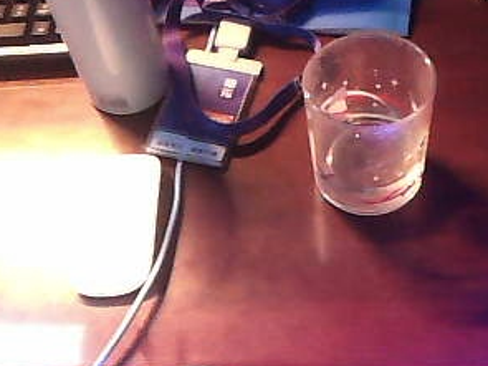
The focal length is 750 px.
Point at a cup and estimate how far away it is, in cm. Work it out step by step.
Position in the image: (368, 81)
Edge pixels: (368, 32), (368, 214)
Apparent span = 214 - 32 = 182 px
Real span ~ 11.5 cm
Distance = focal length * real span / apparent span = 750 * 11.5 / 182 = 47.4 cm
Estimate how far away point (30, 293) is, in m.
0.482
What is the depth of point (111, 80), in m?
0.537
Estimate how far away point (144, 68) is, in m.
0.541
